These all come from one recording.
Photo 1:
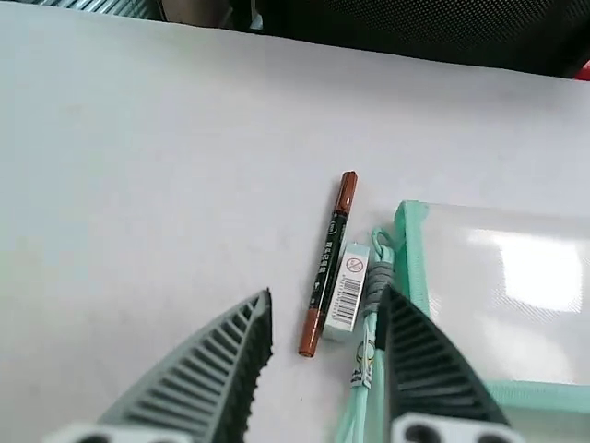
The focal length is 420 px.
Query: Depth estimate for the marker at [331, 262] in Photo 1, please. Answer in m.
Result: 0.260 meters
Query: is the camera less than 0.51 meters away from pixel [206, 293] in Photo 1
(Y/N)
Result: Y
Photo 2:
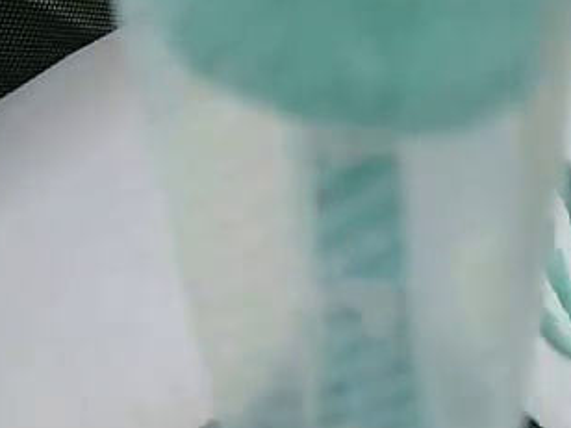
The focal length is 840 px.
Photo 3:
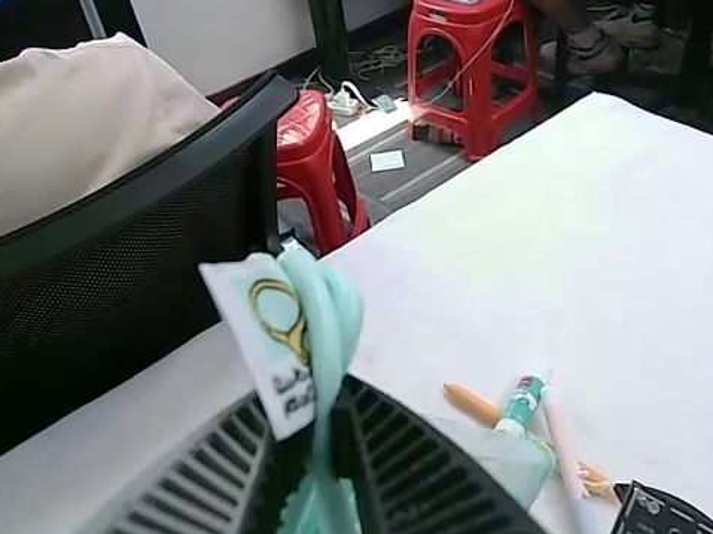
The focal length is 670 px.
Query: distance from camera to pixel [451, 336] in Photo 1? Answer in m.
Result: 0.245 meters
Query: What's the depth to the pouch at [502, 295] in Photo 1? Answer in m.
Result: 0.261 meters
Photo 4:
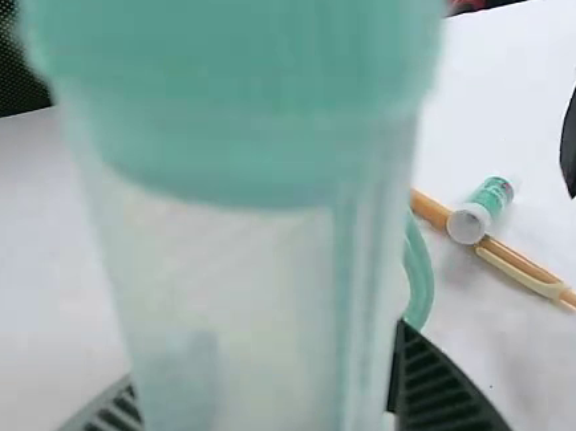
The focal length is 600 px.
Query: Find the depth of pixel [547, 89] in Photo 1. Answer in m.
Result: 0.386 meters
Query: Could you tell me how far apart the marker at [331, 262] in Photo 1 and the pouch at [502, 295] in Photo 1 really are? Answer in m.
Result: 0.109 meters
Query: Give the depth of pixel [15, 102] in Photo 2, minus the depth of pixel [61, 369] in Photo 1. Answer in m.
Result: 0.259 meters
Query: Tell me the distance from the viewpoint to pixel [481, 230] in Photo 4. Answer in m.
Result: 0.333 meters
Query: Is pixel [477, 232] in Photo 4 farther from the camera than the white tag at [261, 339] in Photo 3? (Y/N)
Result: Y
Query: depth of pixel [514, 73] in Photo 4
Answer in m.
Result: 0.495 meters
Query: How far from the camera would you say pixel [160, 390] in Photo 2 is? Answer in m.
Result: 0.312 meters
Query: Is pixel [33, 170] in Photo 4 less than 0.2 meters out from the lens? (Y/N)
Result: N
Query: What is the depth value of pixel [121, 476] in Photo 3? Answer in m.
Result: 0.530 meters
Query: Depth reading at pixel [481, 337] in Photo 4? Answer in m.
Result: 0.294 meters
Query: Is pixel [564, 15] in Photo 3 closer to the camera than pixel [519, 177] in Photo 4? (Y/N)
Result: N
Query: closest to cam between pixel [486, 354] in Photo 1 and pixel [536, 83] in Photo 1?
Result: pixel [486, 354] in Photo 1
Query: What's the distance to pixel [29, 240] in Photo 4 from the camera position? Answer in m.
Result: 0.349 meters
